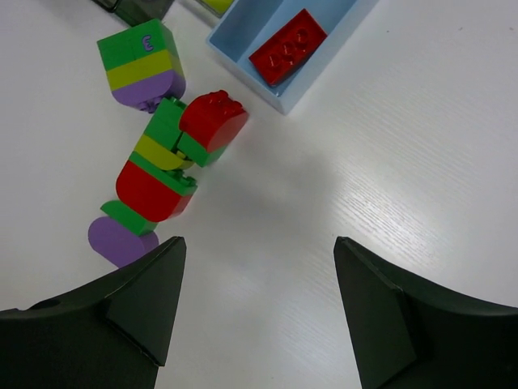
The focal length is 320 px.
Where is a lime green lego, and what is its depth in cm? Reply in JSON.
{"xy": [116, 208], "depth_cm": 30.5}
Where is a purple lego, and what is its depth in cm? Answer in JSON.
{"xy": [110, 239], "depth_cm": 30.8}
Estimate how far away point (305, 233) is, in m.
0.312
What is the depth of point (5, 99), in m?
0.346
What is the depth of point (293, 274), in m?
0.317
